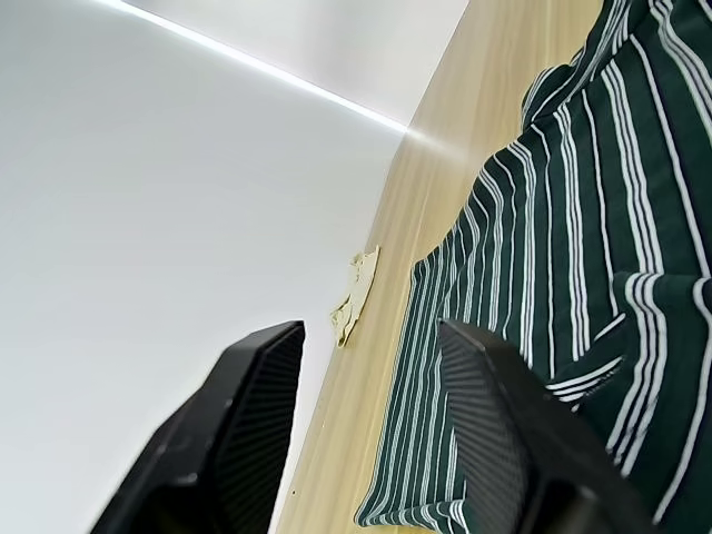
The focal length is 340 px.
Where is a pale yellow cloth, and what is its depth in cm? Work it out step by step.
Location: (362, 272)
Edges: (336, 338), (368, 253)
Size in pixels = sqrt((368 - 336)^2 + (338 - 253)^2) = 91 px
Actual size ≈ 19.9 cm
Depth = focal length * actual size / size in pixels = 340 * 19.9 / 91 = 74.4 cm
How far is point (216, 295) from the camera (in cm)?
70.6
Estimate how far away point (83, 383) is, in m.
0.59
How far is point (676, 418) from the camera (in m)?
0.10
